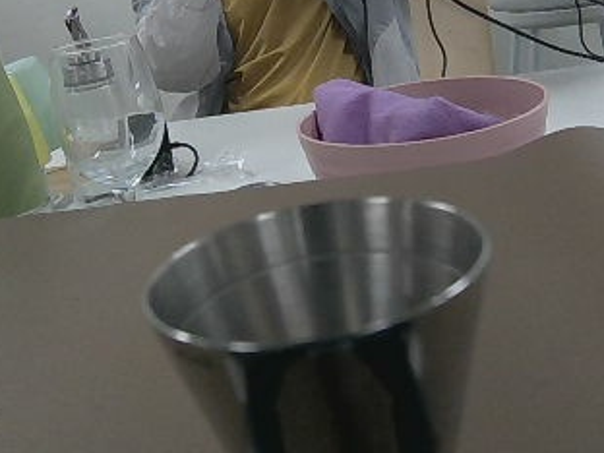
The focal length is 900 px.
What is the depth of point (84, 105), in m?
0.644
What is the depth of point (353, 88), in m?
0.742
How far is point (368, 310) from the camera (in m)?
0.145
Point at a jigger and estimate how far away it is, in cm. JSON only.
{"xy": [324, 380], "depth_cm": 10.4}
